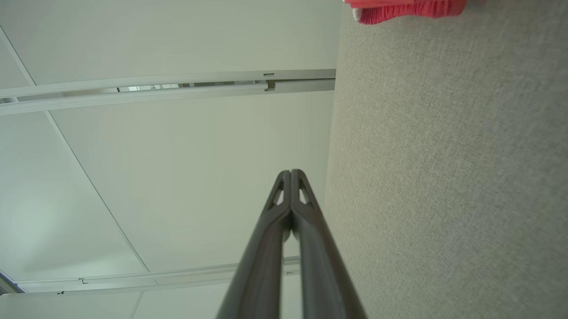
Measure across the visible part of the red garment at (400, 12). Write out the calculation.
Actual span ≈ 7.1 cm
Edges: (362, 12), (461, 12)
Span in pixels = 461 - 362 = 99 px
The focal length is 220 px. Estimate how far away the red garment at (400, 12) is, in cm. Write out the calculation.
Depth = focal length * actual span / span in pixels = 220 * 7.1 / 99 = 15.8 cm
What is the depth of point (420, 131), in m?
0.183
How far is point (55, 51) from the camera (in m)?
0.632
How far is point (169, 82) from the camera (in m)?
0.709
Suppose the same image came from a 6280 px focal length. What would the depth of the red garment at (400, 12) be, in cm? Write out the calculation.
Depth = focal length * actual span / span in pixels = 6280 * 7.1 / 99 = 450.4 cm
